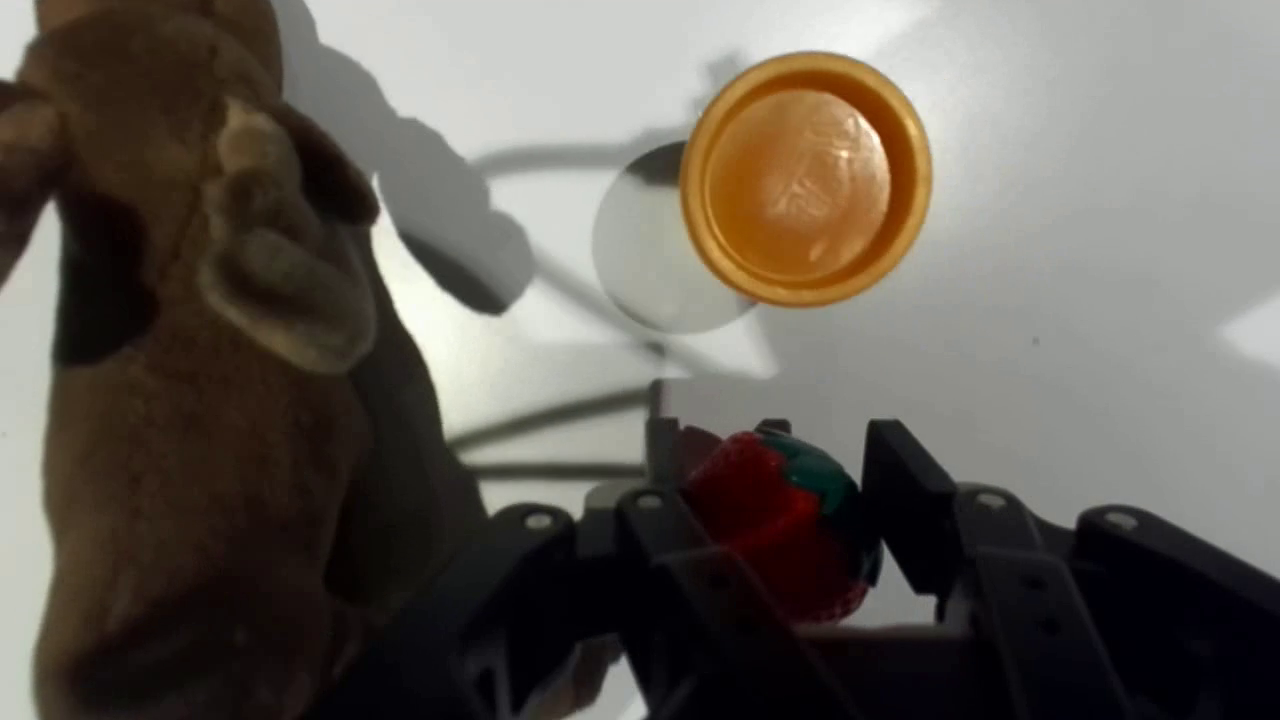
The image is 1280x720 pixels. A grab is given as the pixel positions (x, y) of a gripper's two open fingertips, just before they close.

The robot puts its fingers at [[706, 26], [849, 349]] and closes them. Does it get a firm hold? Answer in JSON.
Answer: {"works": true}

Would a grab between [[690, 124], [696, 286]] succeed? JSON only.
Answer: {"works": false, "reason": "finger_hits_object"}

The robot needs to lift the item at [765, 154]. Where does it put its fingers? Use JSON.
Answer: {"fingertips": [[726, 45], [825, 335]]}

